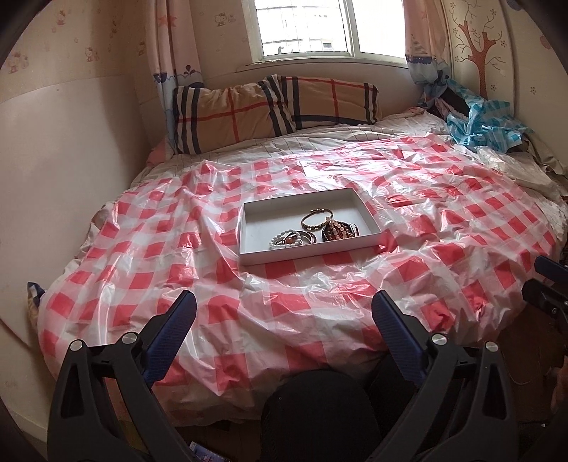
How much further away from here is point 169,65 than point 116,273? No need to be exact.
0.38 m.
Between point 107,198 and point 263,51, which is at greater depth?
Point 263,51.
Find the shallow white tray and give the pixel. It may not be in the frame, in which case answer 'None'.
261,227
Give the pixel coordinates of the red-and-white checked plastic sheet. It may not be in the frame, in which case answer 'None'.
318,305
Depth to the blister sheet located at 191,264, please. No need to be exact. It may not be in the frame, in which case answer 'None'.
None
